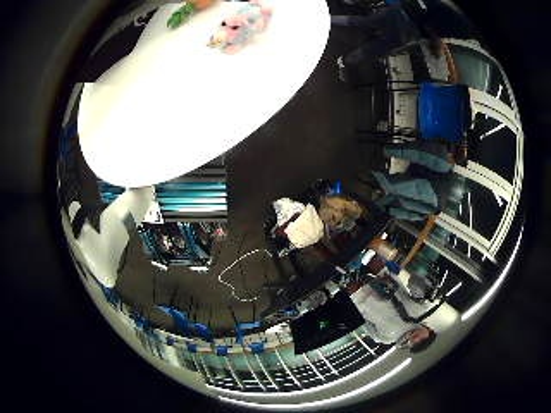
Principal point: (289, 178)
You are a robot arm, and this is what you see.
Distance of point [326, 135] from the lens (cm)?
That's 124.2 centimeters.

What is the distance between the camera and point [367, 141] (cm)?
Around 130.5 centimeters.

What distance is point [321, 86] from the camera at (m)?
Around 1.072 meters.

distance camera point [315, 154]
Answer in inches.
Maybe 49.5 inches.

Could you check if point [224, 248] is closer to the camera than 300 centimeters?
Yep.

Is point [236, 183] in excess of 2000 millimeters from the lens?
Nope.

